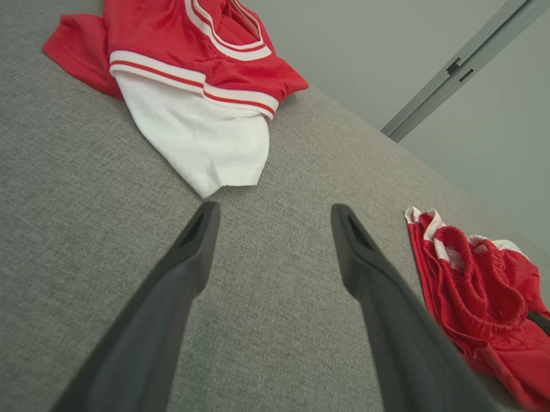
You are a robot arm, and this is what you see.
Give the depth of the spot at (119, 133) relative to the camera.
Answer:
6.6 in
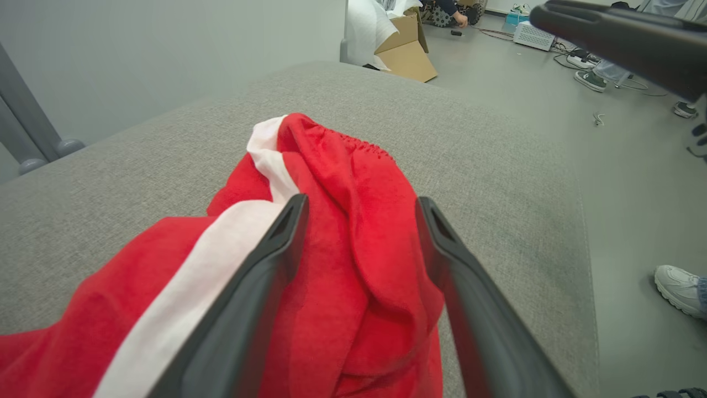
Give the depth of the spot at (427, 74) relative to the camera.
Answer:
54.5 in
